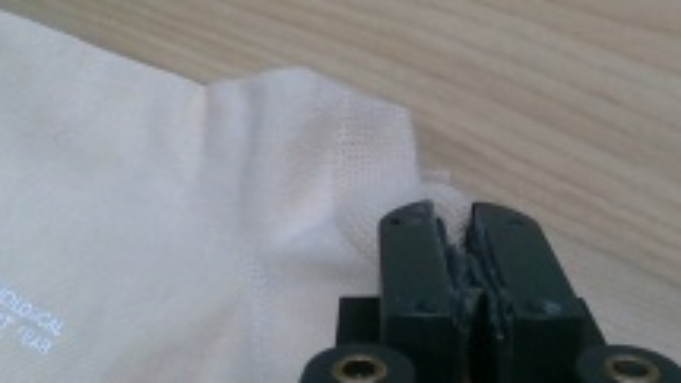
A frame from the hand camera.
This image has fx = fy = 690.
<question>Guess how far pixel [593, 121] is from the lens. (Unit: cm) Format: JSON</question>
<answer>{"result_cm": 16.6}</answer>
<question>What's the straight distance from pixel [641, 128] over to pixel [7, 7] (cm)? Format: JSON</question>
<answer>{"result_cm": 20.7}</answer>
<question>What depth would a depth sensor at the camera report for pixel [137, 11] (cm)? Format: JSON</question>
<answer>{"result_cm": 22.8}</answer>
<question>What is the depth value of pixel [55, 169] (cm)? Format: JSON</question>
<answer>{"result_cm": 15.0}</answer>
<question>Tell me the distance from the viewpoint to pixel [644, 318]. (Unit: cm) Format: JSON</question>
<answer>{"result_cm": 13.8}</answer>
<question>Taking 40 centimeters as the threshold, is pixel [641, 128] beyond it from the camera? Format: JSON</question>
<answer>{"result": false}</answer>
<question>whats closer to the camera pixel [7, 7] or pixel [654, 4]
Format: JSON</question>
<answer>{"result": "pixel [654, 4]"}</answer>
